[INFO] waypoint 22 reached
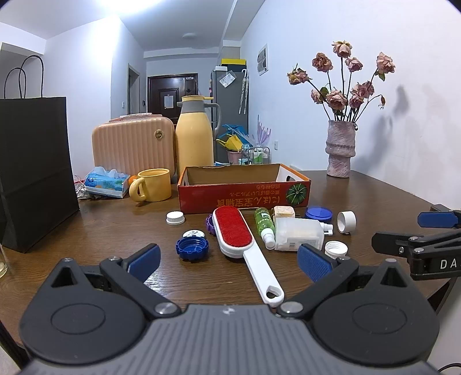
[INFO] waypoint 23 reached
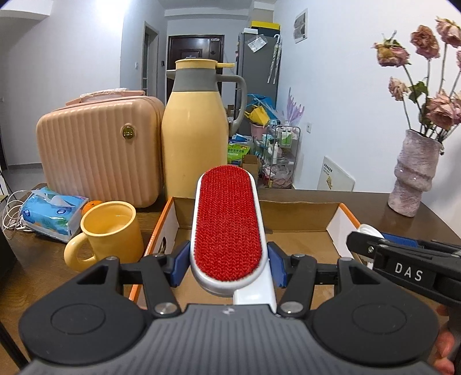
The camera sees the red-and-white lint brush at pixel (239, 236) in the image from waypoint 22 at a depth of 13.3 inches.
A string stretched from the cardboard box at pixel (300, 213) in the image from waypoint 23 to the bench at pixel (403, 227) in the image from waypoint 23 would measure 13.2 inches.
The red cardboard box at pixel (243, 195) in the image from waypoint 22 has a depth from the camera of 19.9 inches.
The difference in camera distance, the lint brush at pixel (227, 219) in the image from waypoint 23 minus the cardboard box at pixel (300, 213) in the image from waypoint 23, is -9.5 inches.
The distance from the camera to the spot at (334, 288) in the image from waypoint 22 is 2.7 inches.
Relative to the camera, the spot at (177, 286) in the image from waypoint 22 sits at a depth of 10.8 inches.
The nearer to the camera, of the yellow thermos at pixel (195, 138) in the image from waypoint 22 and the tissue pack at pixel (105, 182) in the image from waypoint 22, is the tissue pack.
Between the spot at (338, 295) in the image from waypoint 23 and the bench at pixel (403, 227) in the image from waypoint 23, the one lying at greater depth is the bench at pixel (403, 227) in the image from waypoint 23.
